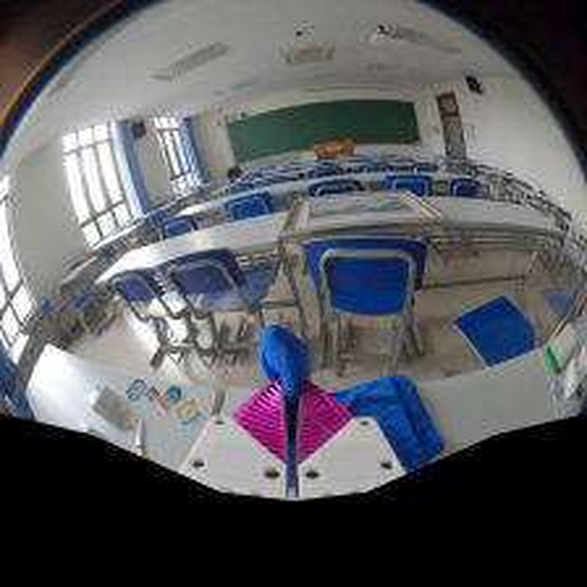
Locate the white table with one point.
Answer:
(69, 389)

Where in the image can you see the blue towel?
(284, 355)

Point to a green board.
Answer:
[321, 124]

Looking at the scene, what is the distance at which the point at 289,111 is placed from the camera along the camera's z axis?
4815mm

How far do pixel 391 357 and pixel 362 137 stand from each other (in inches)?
247.56

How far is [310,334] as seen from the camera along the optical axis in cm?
148.4

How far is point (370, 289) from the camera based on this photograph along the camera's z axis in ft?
2.454

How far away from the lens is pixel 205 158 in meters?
5.731

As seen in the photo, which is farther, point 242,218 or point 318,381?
point 242,218

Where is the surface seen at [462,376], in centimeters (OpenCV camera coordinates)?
(26.1, 12.9, 26.3)

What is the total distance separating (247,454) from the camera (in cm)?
7.1

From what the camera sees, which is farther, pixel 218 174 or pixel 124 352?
pixel 218 174

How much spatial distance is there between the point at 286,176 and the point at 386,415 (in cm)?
263.2

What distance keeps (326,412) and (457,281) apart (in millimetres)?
1531

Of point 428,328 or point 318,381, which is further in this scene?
point 428,328

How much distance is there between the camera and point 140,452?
235mm

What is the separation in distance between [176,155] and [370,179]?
5.948 m

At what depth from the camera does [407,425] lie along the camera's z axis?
214mm

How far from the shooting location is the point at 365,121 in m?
4.768

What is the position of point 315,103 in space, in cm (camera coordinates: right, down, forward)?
(59.9, -516.2, 460.7)
